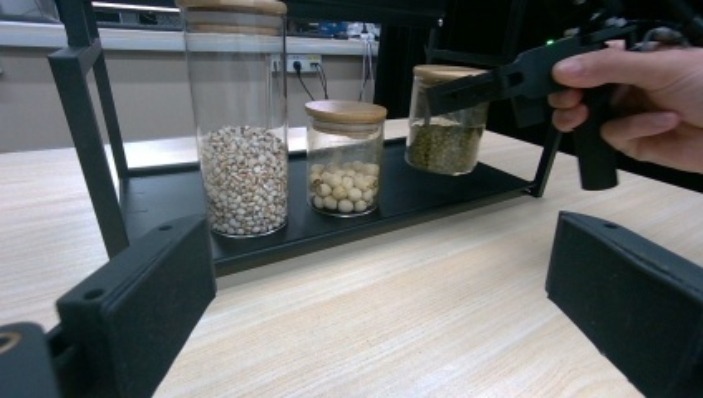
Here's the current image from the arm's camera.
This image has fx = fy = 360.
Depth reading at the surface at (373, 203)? 348 millimetres.
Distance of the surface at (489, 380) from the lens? The surface at (489, 380) sits about 185 millimetres away.
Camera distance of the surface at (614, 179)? 288 millimetres.
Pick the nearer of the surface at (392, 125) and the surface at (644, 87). That's the surface at (644, 87).
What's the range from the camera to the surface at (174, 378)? Around 171 millimetres.
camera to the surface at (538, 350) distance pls Roughly 207 millimetres.
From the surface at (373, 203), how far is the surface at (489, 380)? Straight line: 193 millimetres.
